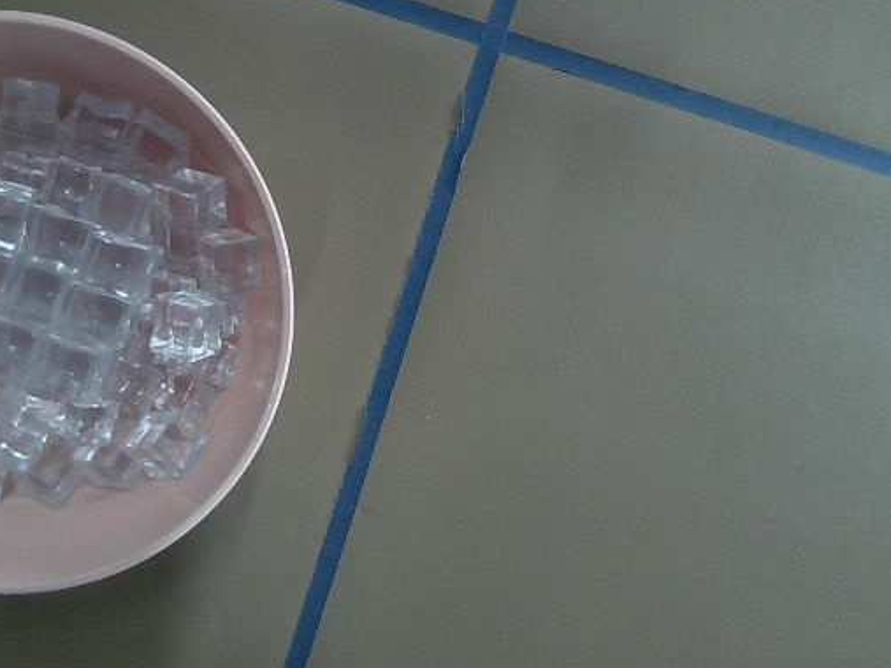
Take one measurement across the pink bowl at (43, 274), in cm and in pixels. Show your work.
Actual size: about 20.0 cm
Edges: (43, 16), (43, 589)
Size in the image = 589 - 16 = 573 px
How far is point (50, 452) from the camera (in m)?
0.33
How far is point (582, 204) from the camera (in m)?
0.38
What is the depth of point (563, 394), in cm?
38.3
